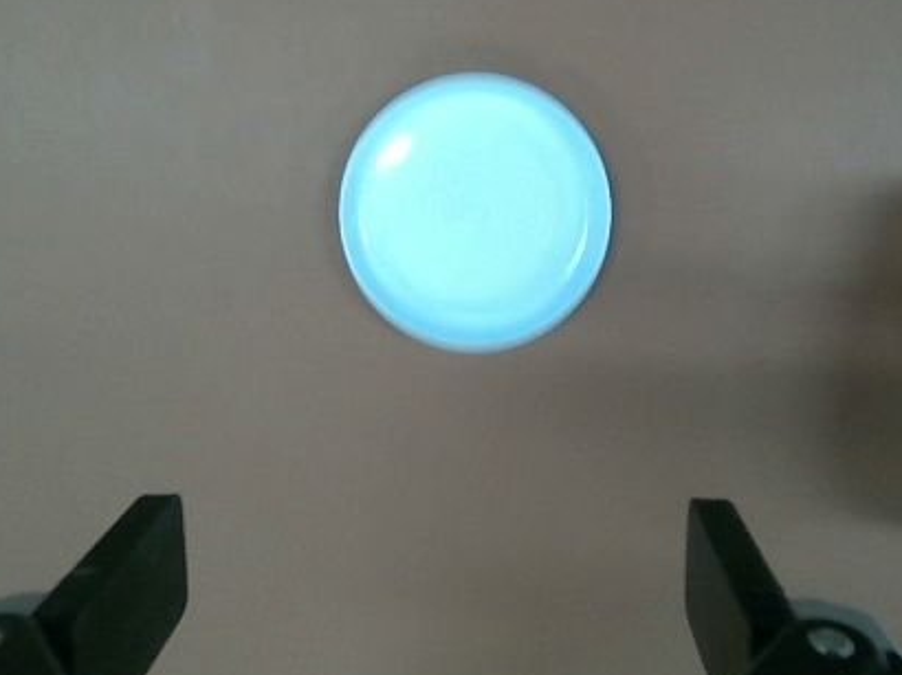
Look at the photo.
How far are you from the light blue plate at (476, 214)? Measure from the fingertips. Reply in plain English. 438 mm away.
